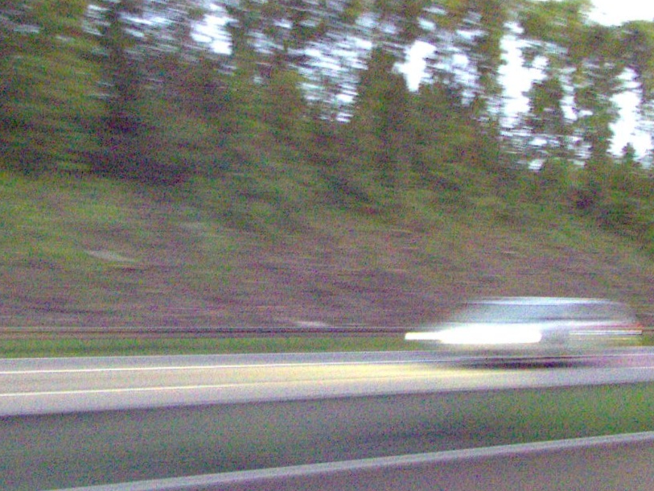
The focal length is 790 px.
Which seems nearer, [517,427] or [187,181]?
[517,427]

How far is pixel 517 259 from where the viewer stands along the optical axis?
59218 millimetres

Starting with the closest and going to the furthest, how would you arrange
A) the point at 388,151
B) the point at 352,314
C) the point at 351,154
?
the point at 352,314 → the point at 351,154 → the point at 388,151

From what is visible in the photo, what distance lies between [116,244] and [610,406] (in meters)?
36.7

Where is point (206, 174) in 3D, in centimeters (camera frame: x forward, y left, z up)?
(5287, 814, 455)

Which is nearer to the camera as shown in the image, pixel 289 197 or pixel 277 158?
pixel 289 197

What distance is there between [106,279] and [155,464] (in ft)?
106

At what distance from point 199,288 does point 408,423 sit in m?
32.1

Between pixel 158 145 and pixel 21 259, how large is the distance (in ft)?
80.3

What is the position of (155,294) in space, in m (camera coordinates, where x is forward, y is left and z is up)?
(35.09, 7.74, -2.09)

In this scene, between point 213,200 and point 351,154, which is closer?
point 213,200

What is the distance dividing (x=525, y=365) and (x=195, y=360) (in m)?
8.48

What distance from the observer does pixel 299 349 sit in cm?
2499

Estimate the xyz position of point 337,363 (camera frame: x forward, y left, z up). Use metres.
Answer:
(19.94, -0.23, -2.85)

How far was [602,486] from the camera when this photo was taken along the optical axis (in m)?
4.13

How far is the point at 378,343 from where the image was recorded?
28.7 metres

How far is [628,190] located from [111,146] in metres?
53.9

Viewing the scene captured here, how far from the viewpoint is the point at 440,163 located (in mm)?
66685

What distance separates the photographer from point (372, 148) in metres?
69.7

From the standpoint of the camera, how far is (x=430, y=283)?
160 feet

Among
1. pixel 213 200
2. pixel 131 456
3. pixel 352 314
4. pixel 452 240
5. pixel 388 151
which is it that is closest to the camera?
pixel 131 456

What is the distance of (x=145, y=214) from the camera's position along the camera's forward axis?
44.2 meters

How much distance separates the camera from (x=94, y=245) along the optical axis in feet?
125
